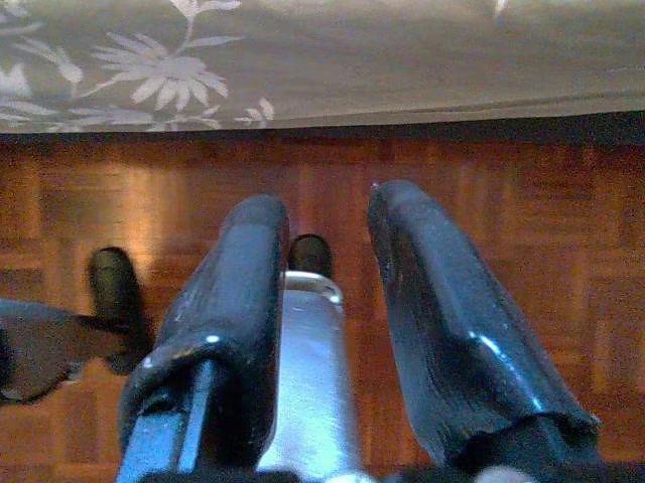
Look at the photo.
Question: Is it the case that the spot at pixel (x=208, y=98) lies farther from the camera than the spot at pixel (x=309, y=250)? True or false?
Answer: False

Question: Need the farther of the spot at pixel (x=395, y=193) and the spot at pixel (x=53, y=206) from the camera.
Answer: The spot at pixel (x=53, y=206)

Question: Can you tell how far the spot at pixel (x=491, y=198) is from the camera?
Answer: 65.3 cm

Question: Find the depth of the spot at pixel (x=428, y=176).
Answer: 65.0 cm

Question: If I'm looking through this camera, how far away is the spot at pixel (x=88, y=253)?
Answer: 67.0 cm

